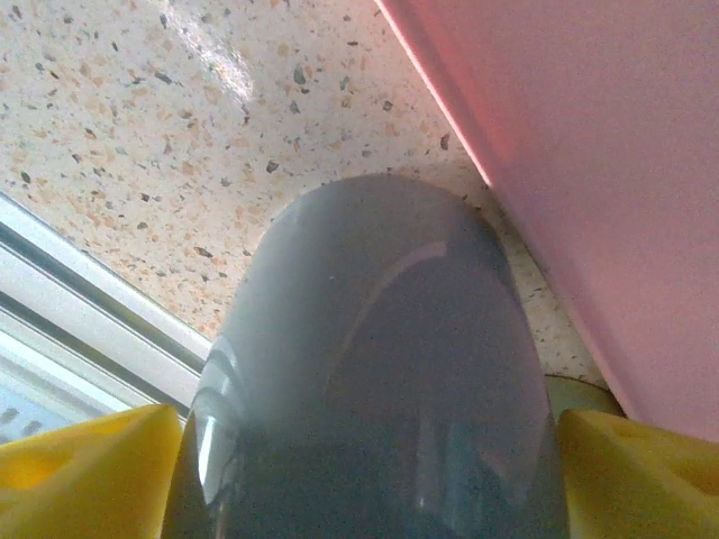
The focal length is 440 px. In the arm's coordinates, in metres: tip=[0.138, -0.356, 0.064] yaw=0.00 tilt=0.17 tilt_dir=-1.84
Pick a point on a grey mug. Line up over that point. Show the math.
Grey mug: at (371, 337)
Where the gripper would land: (373, 280)
Offset right in the image ≈ 0.001 m
Offset up in the image ≈ 0.027 m, ignoring height (the point only appears below the landing spot because of the viewpoint)
Image right, in the arm's axes = (cos(yaw), sin(yaw)) = (cos(0.00), sin(0.00)) = (1.000, 0.000)
Image up, in the arm's axes = (-sin(yaw), cos(yaw)) = (0.000, 1.000)
Move = offset right · image right + offset up · image up = 0.001 · (1.000, 0.000) + 0.027 · (0.000, 1.000) = (0.001, 0.027) m
Goal = tip + move = (0.138, -0.356) + (0.001, 0.027) = (0.139, -0.329) m
Length of the move = √(0.001² + 0.027²) = 0.027 m
Lined up to begin with (within 0.02 m)? 0.027 ≥ 0.02, so no
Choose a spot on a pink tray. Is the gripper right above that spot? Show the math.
Pink tray: at (607, 168)
Where the gripper would land: (373, 280)
Offset right in the image ≈ 0.058 m
Offset up in the image ≈ 0.038 m
Image right, in the arm's axes = (cos(yaw), sin(yaw)) = (cos(0.00), sin(0.00)) = (1.000, 0.000)
Image up, in the arm's axes = (-sin(yaw), cos(yaw)) = (0.000, 1.000)
Move = offset right · image right + offset up · image up = 0.058 · (1.000, 0.000) + 0.038 · (0.000, 1.000) = (0.058, 0.038) m
Goal = tip + move = (0.138, -0.356) + (0.058, 0.038) = (0.196, -0.318) m
Length of the move = √(0.058² + 0.038²) = 0.069 m
Lined up (within 0.02 m)? 0.069 ≥ 0.02, so no
